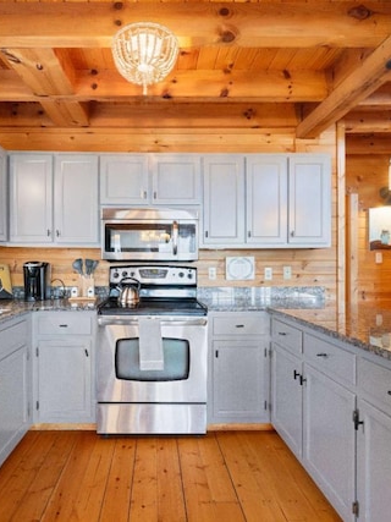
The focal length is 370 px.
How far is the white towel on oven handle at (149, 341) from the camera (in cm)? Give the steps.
Edge pixels: (150, 317), (151, 371)
True span ≈ 37.3 cm
Span in pixels = √((151 - 150)² + (371 - 317)²) = 54 px
Distance from the camera = focal length · true span / span in pixels = 370 · 37.3 / 54 = 255.6 cm
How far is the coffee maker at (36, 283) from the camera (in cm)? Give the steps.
Edge pixels: (36, 261), (36, 301)
True span ≈ 33.6 cm
Span in pixels = 301 - 261 = 40 px
Distance from the camera = focal length · true span / span in pixels = 370 · 33.6 / 40 = 310.8 cm
